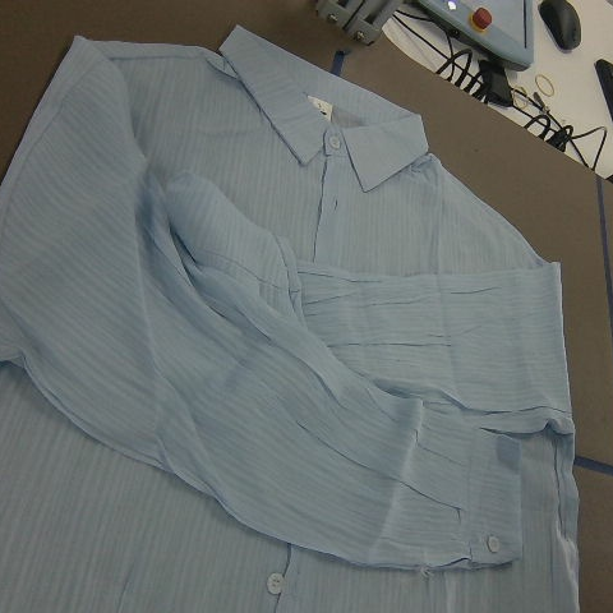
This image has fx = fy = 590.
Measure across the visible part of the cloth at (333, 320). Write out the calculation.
Physical span ≈ 51.1 cm
Opposite edges: (13, 162), (570, 438)
Apparent span = √((570 - 13)² + (438 - 162)²) = 622 px
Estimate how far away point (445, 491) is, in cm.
47.6
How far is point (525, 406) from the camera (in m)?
0.550
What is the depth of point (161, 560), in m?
0.349
